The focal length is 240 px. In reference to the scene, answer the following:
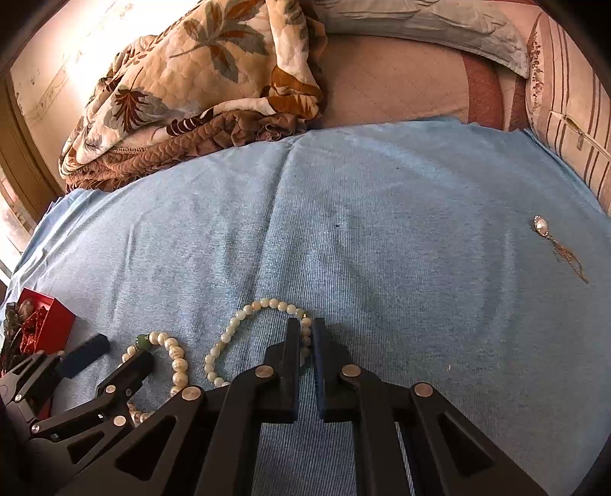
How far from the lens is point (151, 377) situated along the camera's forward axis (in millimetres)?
121

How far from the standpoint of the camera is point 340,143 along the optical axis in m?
0.253

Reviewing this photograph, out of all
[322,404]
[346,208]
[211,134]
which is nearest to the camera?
[322,404]

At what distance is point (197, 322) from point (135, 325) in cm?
6.4

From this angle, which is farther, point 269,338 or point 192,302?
point 192,302

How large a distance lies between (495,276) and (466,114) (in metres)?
0.332

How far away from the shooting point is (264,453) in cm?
8.7

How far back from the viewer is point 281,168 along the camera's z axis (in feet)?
0.771

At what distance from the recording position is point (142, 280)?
0.575 ft

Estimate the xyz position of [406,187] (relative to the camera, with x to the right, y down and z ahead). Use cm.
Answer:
(9.1, -6.6, 18.0)

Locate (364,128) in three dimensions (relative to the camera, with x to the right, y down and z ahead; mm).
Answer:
(87, -187, 277)

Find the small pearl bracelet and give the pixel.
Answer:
(260, 328)

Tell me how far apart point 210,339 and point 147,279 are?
95 millimetres

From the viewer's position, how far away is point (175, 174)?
302 mm

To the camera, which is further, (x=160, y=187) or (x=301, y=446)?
(x=160, y=187)

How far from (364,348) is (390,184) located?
0.464 ft

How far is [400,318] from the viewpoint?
0.116 metres

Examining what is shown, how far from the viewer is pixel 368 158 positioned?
0.721 feet
